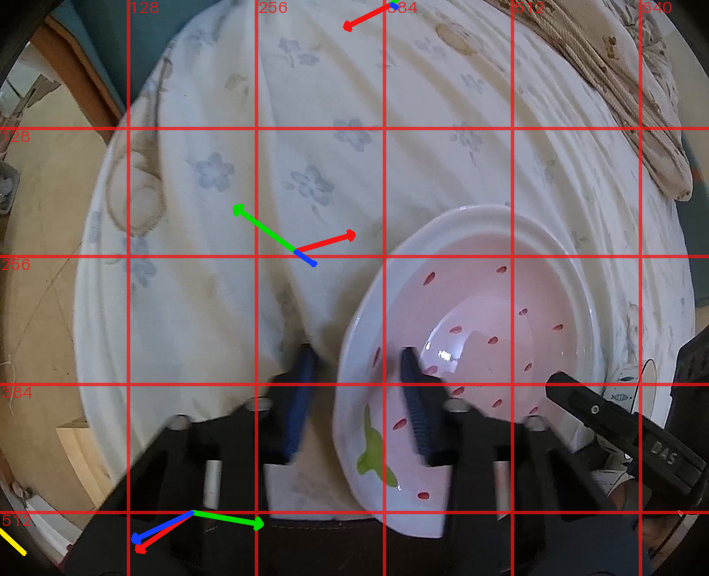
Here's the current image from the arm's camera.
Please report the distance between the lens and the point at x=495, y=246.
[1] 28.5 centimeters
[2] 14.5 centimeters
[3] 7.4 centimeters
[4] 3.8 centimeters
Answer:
2
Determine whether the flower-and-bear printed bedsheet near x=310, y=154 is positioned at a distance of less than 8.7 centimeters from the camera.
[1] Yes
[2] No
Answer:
2
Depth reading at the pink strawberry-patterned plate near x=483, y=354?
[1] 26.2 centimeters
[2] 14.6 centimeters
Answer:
2
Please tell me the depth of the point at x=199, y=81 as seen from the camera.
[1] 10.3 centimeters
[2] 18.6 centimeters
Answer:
1
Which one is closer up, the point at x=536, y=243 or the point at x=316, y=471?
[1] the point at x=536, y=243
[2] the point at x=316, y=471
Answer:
2
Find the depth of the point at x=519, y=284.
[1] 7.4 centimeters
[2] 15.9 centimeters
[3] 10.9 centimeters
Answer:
2
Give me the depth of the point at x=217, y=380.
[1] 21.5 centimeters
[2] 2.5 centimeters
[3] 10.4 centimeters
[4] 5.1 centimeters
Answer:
3
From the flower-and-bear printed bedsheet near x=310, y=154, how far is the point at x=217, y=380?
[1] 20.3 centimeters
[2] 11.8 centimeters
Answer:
2
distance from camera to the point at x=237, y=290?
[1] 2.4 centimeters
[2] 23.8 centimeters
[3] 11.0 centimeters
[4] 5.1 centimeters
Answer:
3
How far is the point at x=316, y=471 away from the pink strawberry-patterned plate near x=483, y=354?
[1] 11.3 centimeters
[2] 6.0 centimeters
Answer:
1
